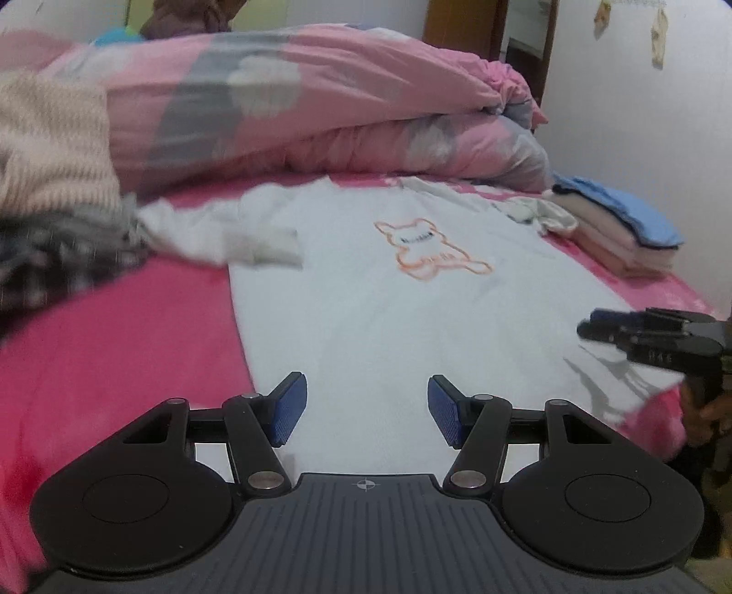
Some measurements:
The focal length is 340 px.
The distance between the lens and the surface at [566, 58] is 141.7cm.
The distance between the lens and the surface at [88, 309] is 25.6cm.
The distance between the lens and the surface at [163, 84] is 38.9cm.
The distance between the lens and the surface at [520, 463] is 18.7cm.
The distance between the lens and the surface at [608, 172] is 134.9cm.
